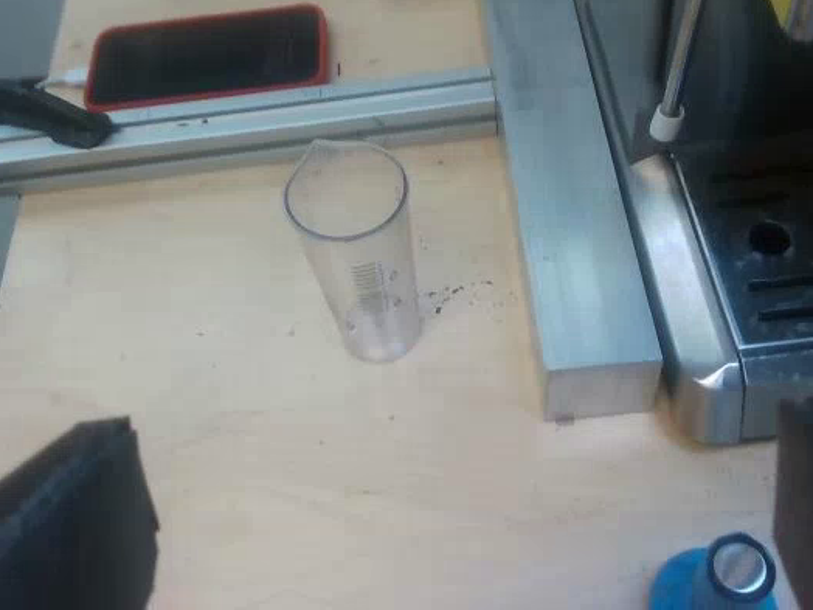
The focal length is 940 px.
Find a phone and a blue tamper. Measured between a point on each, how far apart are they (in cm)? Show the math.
Phone: pixel (210, 55), depth ≈ 59.2 cm
Blue tamper: pixel (714, 579), depth ≈ 33.3 cm
Difference in the image plane ≈ 33.9 cm
Depth difference = 59.2 - 33.3 = 25.9 cm
Distance = √(difference in the image plane² + depth difference²) = √(33.9² + 25.9²) = 42.7 cm
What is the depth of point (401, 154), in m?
0.551
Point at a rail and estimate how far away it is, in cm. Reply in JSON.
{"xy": [233, 126], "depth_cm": 53.8}
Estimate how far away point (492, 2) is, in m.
0.543
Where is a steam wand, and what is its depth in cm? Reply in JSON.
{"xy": [678, 36], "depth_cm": 38.8}
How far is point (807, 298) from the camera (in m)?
0.407
